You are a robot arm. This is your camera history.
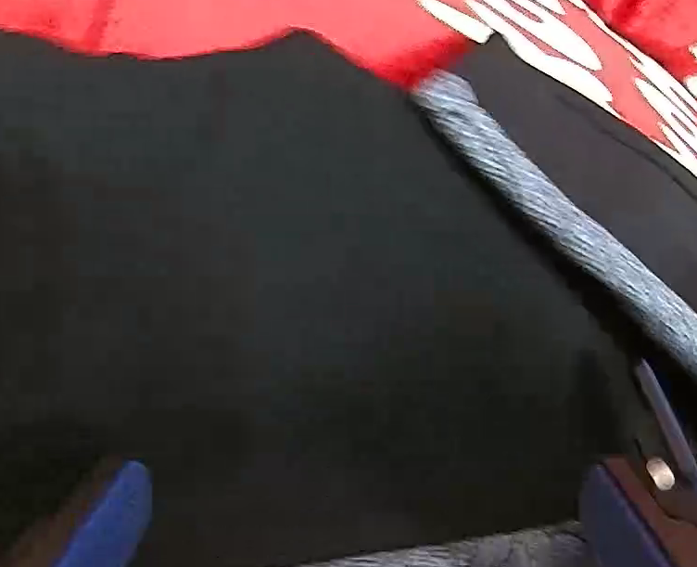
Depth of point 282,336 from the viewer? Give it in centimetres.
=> 14.1 centimeters.
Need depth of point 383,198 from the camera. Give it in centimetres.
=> 16.9 centimeters.
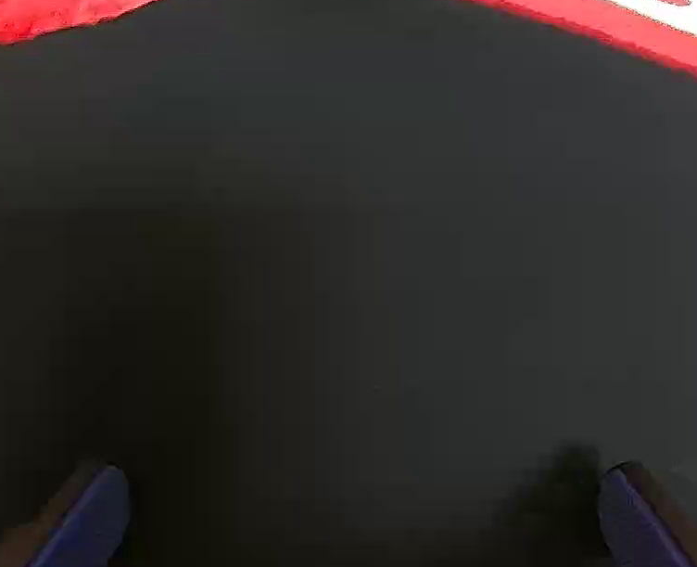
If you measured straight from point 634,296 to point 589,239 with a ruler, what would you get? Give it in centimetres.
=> 1.8 centimeters.
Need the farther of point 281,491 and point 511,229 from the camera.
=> Point 511,229.
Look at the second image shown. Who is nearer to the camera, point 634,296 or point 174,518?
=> Point 174,518.
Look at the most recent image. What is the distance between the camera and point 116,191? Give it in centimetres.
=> 11.6 centimeters.
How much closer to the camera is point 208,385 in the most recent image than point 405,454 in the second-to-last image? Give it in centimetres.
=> 3.8 centimeters.
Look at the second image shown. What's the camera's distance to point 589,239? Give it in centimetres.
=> 12.7 centimeters.
